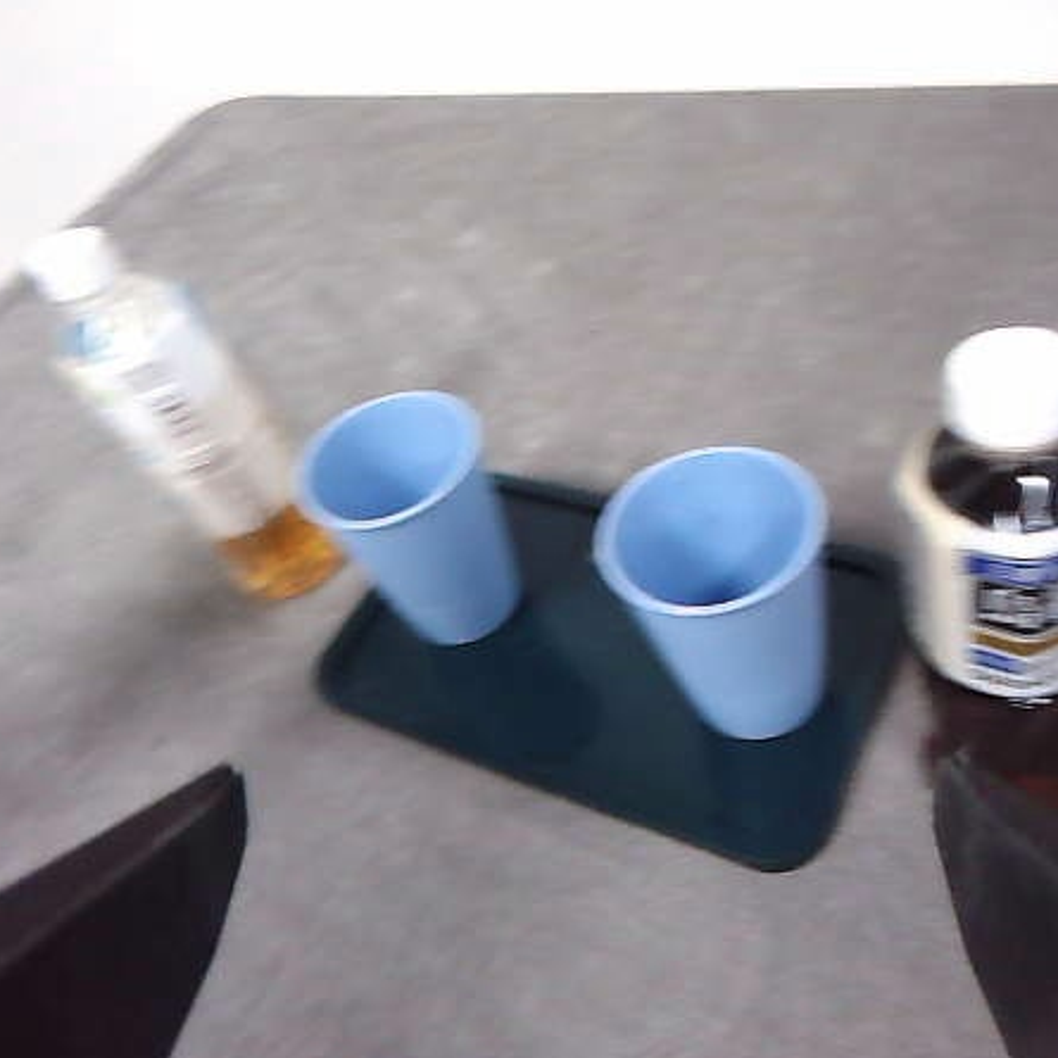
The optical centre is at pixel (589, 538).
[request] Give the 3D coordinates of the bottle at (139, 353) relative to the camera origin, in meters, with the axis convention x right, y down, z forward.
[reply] -0.190, -0.078, 0.454
